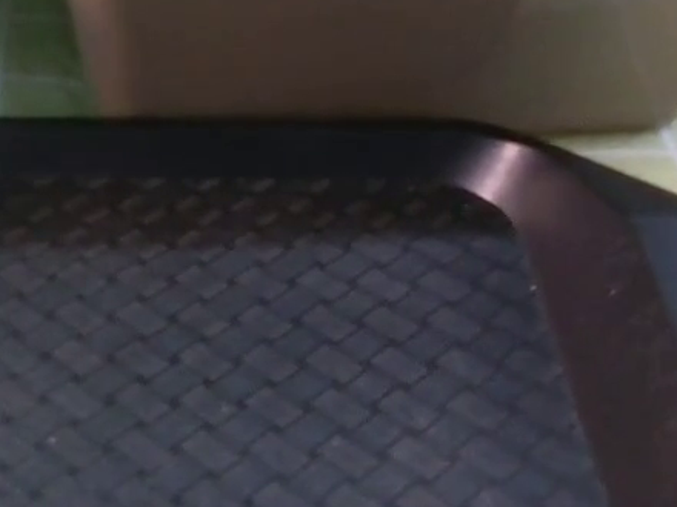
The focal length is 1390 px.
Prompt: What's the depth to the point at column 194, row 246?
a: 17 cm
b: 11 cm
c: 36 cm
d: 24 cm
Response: c

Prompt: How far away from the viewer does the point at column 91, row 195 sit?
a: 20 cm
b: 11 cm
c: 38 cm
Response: c

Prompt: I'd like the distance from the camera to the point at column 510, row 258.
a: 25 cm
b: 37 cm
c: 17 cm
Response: b

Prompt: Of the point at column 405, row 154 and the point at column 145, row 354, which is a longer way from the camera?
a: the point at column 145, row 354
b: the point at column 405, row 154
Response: b

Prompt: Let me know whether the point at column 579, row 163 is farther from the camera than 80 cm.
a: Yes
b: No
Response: b

